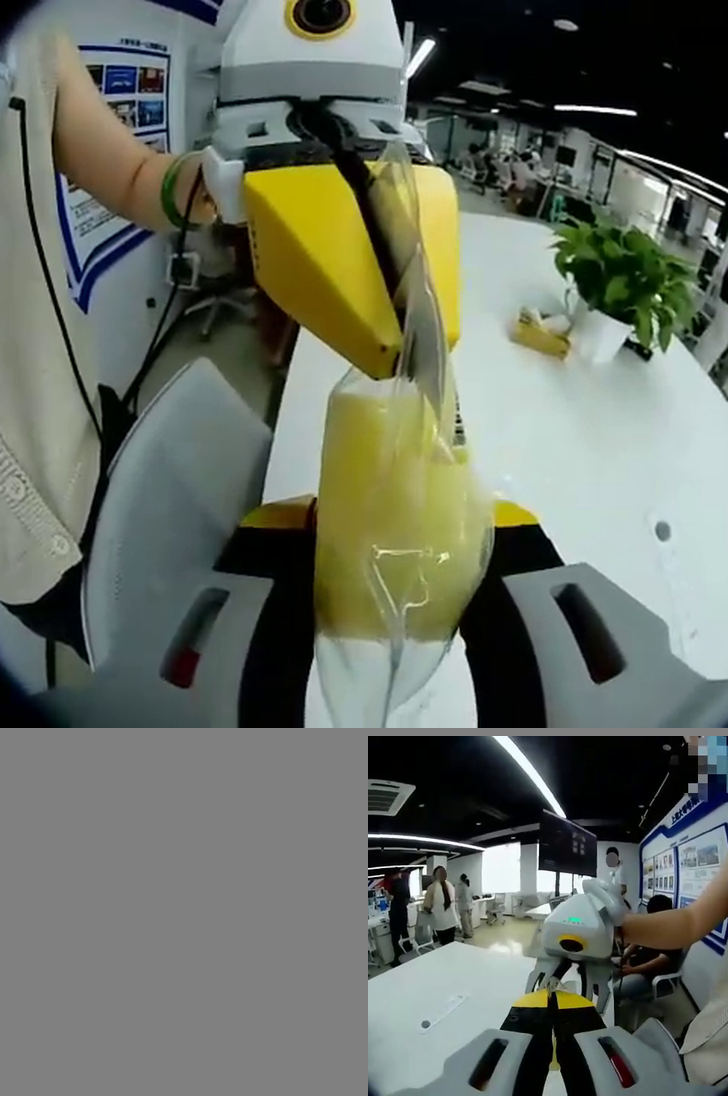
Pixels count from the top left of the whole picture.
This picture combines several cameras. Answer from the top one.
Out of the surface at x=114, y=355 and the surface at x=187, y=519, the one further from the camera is the surface at x=114, y=355.
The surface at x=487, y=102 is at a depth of 3.9 meters.
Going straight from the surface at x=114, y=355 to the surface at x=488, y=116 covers 6.2 meters.
